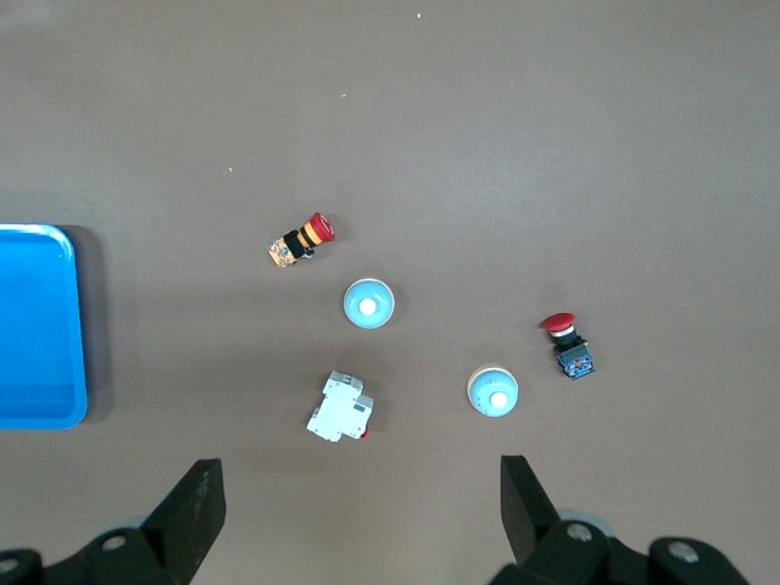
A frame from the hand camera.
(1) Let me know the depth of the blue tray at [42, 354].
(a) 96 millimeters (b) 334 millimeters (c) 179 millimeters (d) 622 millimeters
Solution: d
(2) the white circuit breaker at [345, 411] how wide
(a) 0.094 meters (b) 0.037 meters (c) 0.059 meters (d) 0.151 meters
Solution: c
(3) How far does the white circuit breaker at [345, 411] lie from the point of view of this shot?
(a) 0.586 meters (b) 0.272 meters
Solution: a
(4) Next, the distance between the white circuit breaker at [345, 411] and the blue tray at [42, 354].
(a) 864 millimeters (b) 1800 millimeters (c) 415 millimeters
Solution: c
